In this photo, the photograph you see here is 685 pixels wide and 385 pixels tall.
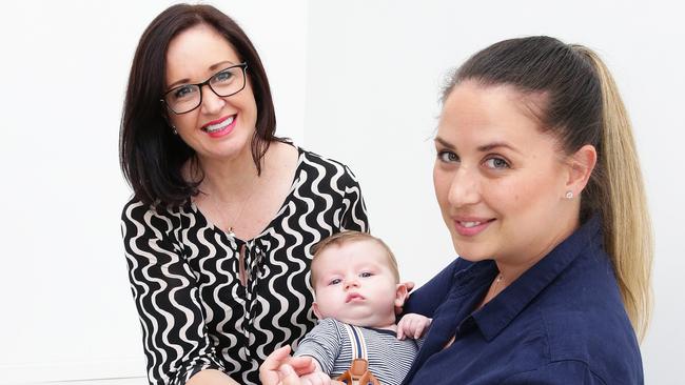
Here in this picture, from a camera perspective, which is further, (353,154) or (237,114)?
(353,154)

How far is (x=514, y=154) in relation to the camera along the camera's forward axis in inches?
57.8

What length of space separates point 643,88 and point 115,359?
11.8 feet

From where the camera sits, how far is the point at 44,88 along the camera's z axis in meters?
4.90

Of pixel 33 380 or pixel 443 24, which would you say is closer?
pixel 443 24

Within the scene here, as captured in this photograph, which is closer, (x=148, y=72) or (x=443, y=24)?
(x=148, y=72)

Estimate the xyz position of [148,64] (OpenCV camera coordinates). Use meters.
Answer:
(-0.50, -0.33, 2.25)

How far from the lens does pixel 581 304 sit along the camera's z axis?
4.77 ft

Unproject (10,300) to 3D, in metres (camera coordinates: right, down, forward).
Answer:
(-1.86, 0.61, 4.88)

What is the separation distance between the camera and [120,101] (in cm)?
508

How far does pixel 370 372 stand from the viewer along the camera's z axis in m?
1.97

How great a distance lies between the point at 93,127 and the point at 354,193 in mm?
2946

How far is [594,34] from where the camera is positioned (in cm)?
295

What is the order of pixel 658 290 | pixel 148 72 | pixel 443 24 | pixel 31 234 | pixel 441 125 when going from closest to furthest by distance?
pixel 441 125 → pixel 148 72 → pixel 658 290 → pixel 443 24 → pixel 31 234

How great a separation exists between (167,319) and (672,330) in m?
1.51

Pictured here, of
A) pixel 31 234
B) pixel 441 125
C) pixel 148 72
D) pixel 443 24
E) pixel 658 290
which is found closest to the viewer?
pixel 441 125

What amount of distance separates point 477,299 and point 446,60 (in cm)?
225

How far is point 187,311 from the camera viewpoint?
235 centimetres

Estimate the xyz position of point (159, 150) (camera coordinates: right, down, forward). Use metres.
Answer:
(-0.51, -0.12, 2.41)

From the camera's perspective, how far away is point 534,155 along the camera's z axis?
1.48m

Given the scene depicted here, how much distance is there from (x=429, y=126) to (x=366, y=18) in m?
0.93

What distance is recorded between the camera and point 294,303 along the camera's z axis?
2414mm

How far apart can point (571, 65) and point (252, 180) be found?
116 cm
